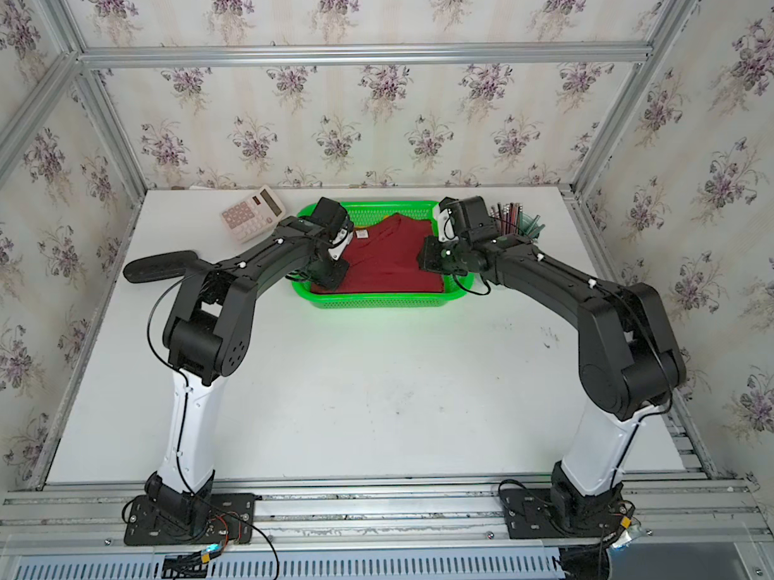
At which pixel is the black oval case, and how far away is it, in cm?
(155, 266), 103.2 cm
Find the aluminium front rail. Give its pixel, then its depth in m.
(690, 509), 0.772 m
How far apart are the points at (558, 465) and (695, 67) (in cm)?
77.2
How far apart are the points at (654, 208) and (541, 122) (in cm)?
32.0
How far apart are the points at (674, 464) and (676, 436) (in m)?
0.063
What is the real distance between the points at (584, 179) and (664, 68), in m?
0.335
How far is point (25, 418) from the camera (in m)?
0.831
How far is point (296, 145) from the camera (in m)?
1.170
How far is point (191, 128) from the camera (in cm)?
113.7
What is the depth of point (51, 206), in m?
0.921
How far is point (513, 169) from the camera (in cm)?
124.5
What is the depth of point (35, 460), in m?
0.844
